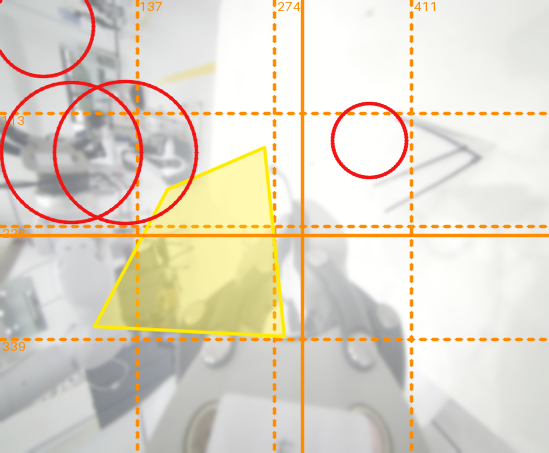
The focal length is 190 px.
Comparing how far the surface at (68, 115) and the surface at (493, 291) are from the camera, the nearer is the surface at (493, 291).
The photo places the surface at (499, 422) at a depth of 0.185 m.
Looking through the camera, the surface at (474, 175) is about 0.187 m away.
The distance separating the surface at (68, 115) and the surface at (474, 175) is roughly 6.702 m.
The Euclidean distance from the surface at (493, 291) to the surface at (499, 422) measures 0.133 m.
